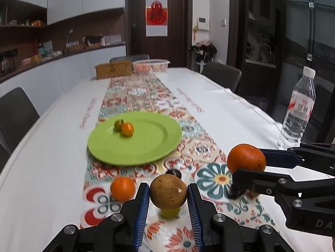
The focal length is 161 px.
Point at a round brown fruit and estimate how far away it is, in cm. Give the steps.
Pixel: (168, 191)
Edge pixels: (149, 191), (186, 191)
Size in pixels = 186 - 149 = 37 px
Physical size ≈ 2.6 cm
Distance = focal length · physical size / size in pixels = 161 · 2.6 / 37 = 11.3 cm
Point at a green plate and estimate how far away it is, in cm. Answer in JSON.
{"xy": [154, 147], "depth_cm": 33.8}
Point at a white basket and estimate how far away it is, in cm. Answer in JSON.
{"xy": [151, 66], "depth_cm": 94.0}
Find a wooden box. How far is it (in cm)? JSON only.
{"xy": [113, 70], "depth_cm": 93.8}
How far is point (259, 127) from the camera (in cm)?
42.9
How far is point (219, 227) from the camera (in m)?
0.070
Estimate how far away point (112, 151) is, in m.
0.323
